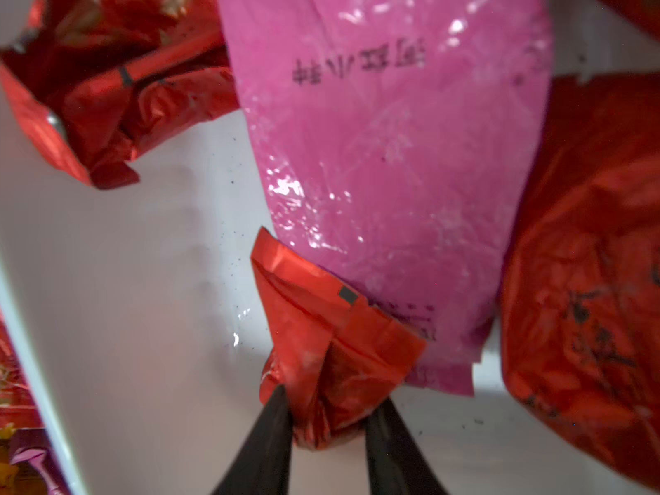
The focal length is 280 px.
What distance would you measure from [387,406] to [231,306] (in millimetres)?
78

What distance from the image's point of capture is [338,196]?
0.225 ft

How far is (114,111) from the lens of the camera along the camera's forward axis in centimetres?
6.5

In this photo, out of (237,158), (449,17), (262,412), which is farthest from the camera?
(237,158)

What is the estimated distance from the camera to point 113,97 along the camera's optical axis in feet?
0.208

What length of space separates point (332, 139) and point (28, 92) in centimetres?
6.3

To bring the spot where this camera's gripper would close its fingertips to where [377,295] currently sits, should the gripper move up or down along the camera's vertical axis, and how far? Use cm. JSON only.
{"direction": "up", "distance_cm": 3.7}

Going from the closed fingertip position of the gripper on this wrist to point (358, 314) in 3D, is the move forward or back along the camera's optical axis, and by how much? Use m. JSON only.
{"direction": "back", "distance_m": 0.019}

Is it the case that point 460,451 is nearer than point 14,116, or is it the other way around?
point 14,116

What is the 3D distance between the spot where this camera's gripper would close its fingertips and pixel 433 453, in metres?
0.065

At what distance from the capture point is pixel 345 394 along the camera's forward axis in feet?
0.253

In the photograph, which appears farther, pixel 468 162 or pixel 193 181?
pixel 193 181

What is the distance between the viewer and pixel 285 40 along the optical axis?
5.7 cm

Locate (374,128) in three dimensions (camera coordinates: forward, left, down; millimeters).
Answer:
(60, -10, -24)

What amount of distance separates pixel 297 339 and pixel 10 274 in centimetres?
6.9

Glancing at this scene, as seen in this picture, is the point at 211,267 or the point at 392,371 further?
the point at 211,267

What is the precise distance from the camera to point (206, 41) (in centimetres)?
6.6

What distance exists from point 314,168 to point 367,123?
16 millimetres

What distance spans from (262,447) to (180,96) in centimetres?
8.3

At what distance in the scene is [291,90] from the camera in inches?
2.39

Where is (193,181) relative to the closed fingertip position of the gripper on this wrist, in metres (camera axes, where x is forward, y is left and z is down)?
(0.014, 0.055, -0.074)

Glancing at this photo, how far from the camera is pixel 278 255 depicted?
8.1 centimetres

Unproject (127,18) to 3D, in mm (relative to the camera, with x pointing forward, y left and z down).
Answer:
(62, 45, -48)

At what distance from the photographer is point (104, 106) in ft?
0.208

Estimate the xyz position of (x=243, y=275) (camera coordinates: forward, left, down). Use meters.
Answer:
(0.120, 0.037, 0.011)

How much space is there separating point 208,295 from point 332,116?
0.093 metres

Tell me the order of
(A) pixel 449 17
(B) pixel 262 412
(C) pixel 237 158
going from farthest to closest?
1. (C) pixel 237 158
2. (B) pixel 262 412
3. (A) pixel 449 17
